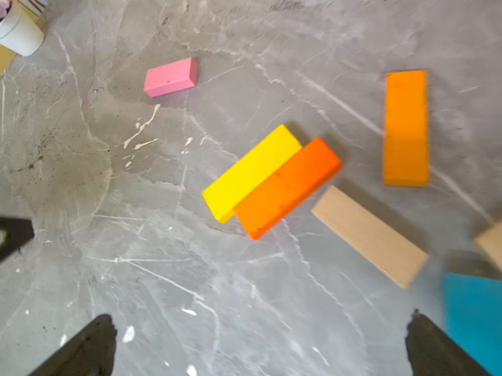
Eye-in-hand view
Input: How much jaw opening does the orange bar at x=315, y=164 require? No need to be exact. Don't use digits.
Output: Thirty millimetres
Input: The orange bar at x=315, y=164 — real length? No need to be exact. Don't use digits.
Output: Eighty-eight millimetres
